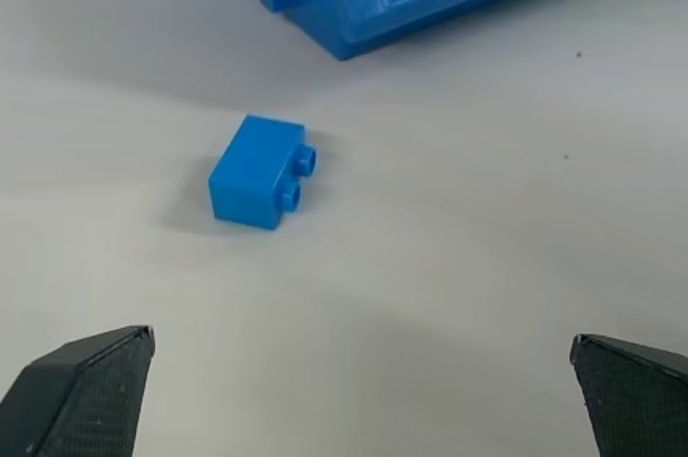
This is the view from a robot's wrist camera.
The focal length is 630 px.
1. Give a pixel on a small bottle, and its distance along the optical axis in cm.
small bottle not visible
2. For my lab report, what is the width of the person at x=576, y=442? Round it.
not visible
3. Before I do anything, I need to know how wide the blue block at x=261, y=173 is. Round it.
around 3 cm
